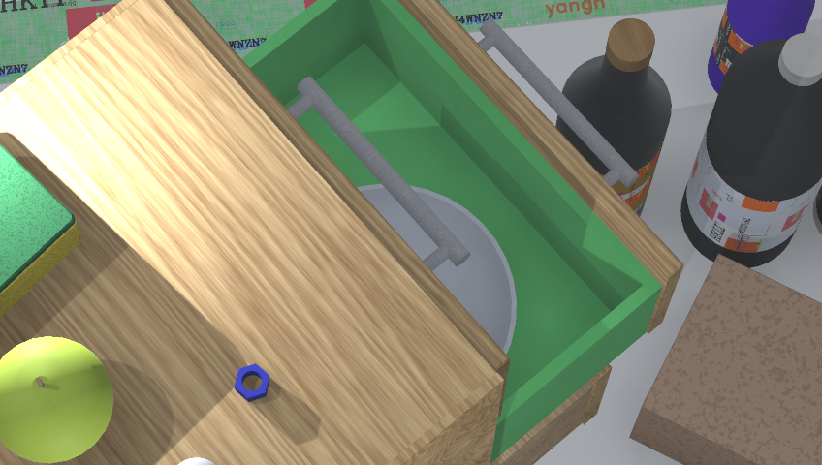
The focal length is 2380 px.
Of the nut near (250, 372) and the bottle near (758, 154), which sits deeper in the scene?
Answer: the bottle
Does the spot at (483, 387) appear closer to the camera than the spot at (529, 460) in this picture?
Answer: yes
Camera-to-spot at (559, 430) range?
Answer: 5 feet
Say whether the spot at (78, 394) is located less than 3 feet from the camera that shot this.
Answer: no
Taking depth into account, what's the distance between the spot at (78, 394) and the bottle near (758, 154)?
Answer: 2 feet
